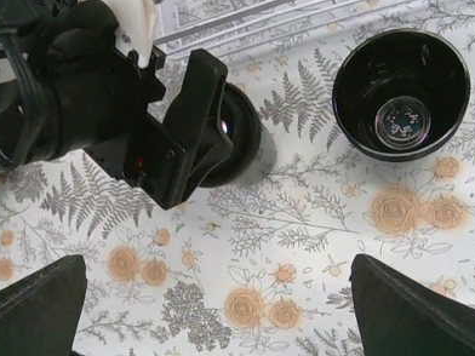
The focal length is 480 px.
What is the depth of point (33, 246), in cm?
57.9
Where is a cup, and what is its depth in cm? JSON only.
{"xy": [402, 86], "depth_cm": 37.7}
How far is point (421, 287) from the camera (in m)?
0.116
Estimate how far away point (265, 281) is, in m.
0.467
